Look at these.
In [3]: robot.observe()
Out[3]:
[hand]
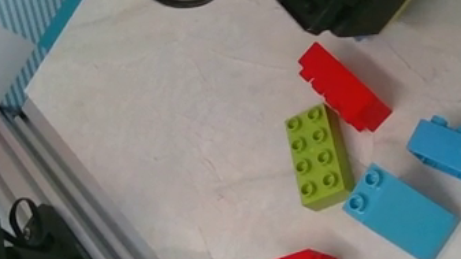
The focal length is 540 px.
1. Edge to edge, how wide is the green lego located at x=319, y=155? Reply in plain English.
Close to 0.035 metres.
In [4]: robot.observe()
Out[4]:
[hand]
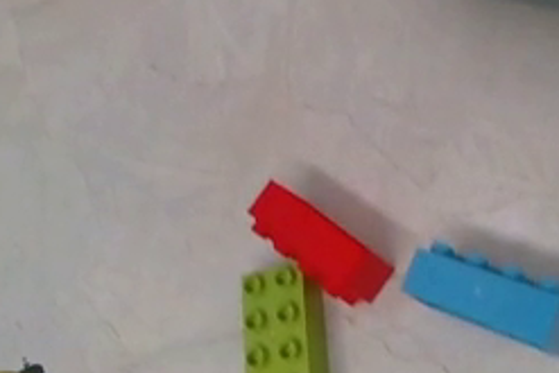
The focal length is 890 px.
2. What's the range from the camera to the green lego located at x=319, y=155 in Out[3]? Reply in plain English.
I'd estimate 0.344 metres.
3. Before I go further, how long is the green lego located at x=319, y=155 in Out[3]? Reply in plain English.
Around 0.066 metres long.
